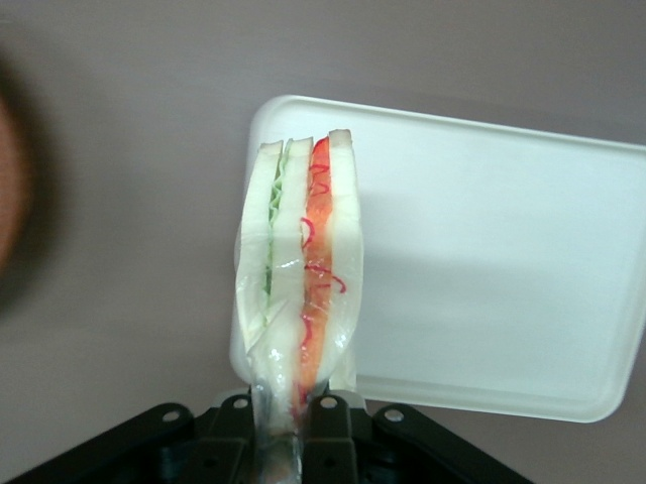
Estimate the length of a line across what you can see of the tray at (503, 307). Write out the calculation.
Actual size ≈ 26.9 cm
Edge pixels: (422, 403), (463, 120)
Apparent size = √((463 - 422)² + (403 - 120)²) = 286 px
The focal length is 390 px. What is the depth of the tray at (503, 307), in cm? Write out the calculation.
Depth = focal length × actual size / apparent size = 390 × 26.9 / 286 = 36.7 cm
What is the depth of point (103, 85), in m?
0.33
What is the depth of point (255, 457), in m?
0.11
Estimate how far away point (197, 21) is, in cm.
32.4
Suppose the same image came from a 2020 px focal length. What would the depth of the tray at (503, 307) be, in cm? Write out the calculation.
Depth = focal length × actual size / apparent size = 2020 × 26.9 / 286 = 190.0 cm
